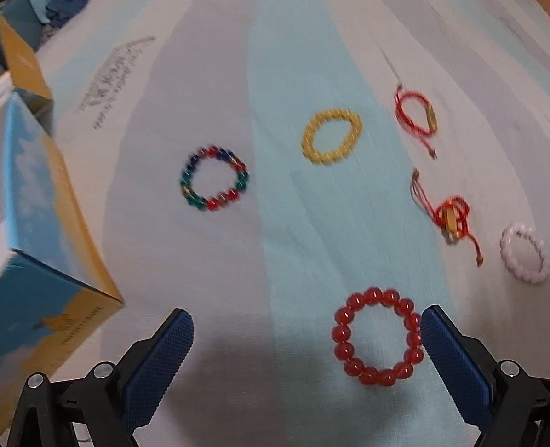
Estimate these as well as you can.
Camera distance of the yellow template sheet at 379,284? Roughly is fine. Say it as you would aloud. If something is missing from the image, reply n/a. n/a
Does the spot at pixel 308,137 lie beyond 60 centimetres of the camera? True or false? False
